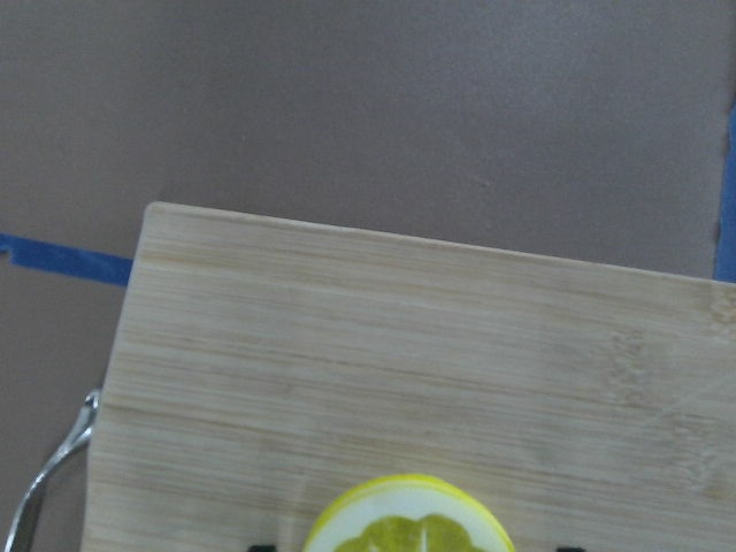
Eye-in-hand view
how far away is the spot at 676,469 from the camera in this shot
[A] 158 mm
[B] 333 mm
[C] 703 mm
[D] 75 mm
A
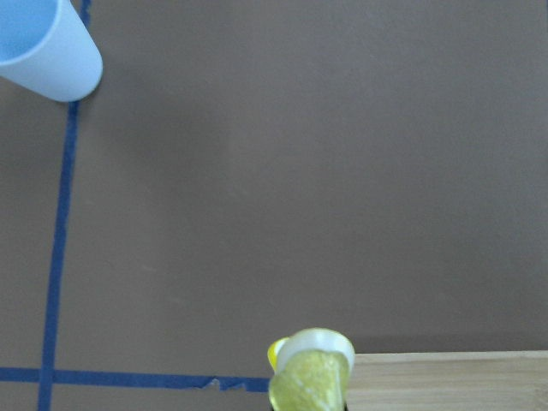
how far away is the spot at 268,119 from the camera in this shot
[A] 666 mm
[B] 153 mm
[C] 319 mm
C
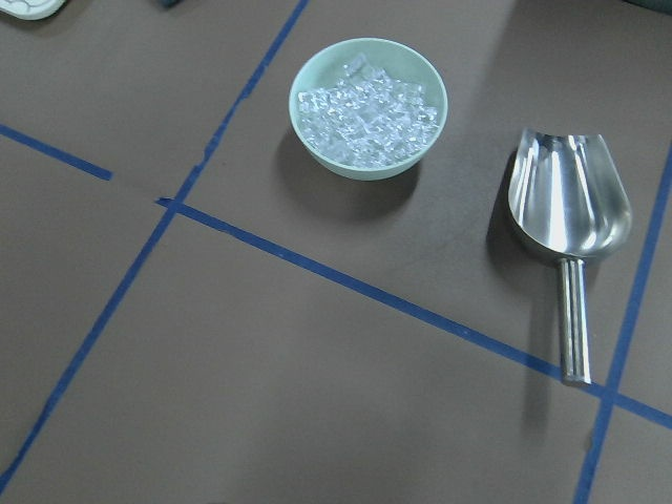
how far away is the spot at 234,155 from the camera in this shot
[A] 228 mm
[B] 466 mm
B
